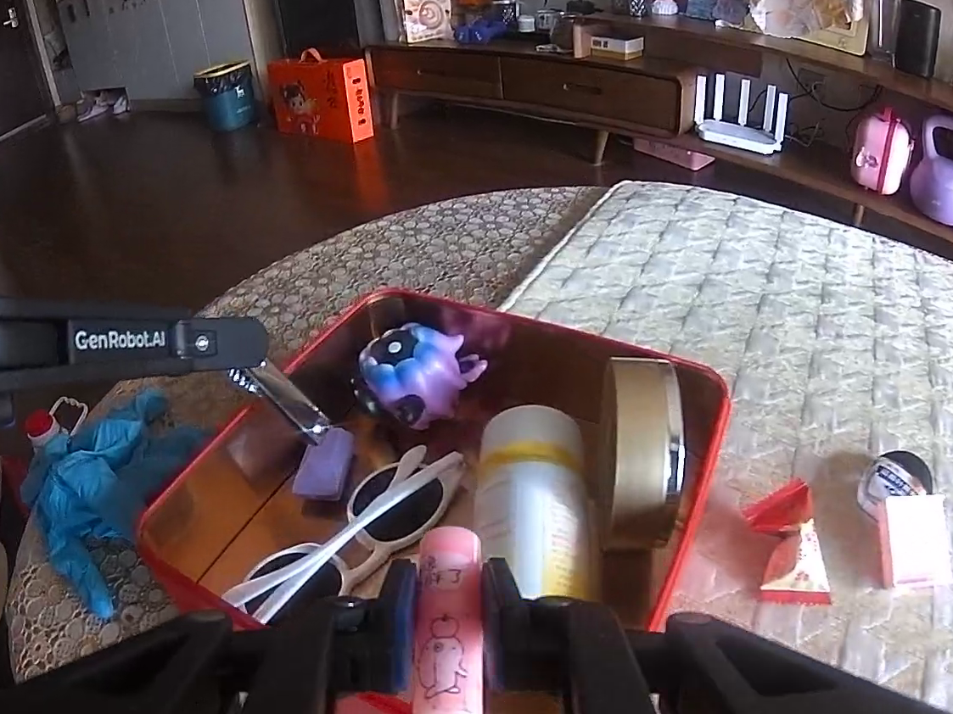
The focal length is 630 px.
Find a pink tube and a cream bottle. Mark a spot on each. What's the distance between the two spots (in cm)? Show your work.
Pink tube: at (451, 633), depth ~ 12.4 cm
Cream bottle: at (533, 501), depth ~ 22.1 cm
Gap across the image ~ 3.3 cm
Depth gap = 22.1 - 12.4 = 9.7 cm
Straight-line distance = sqrt(gap across the image**2 + depth gap**2) = sqrt(3.3**2 + 9.7**2) = 10.2 cm
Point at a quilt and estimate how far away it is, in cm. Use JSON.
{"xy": [847, 323], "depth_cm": 36.7}
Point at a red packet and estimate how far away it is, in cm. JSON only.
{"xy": [792, 552], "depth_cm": 23.4}
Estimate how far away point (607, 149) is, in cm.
181.0
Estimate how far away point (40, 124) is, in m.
3.784
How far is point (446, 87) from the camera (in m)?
1.870
